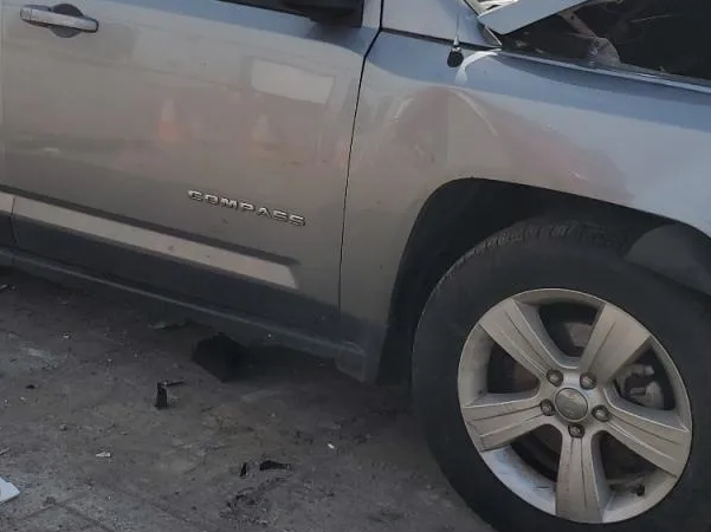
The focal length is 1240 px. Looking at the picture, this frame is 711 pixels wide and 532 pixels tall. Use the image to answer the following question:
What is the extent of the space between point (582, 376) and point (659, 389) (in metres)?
0.18

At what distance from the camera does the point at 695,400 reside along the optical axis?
9.38 feet

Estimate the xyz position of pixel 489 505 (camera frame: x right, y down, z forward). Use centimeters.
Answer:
(34, 61, 320)

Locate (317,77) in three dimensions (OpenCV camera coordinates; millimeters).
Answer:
(-100, -501, 3259)

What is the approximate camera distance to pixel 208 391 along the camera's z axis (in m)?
4.00

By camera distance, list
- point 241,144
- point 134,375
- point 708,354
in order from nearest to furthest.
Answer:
point 708,354
point 241,144
point 134,375

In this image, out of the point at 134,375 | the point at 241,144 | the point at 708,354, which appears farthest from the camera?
the point at 134,375

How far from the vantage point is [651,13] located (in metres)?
3.34

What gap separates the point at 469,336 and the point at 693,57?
43.8 inches

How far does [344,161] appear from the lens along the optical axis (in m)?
3.25

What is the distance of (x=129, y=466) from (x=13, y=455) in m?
0.33

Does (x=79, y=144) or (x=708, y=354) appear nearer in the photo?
(x=708, y=354)

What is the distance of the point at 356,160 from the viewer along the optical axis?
10.6 feet

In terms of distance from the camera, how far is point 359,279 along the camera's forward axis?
3347 millimetres

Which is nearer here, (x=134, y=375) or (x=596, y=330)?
(x=596, y=330)

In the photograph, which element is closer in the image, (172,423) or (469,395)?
(469,395)

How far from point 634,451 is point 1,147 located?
217cm

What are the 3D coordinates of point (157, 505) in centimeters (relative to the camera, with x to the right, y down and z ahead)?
(-52, 62, 328)

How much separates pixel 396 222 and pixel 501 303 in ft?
1.18

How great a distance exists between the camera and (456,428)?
3.22 meters

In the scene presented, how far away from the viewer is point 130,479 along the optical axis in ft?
11.2

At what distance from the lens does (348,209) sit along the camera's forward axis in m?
3.28

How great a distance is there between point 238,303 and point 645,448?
1.25 meters
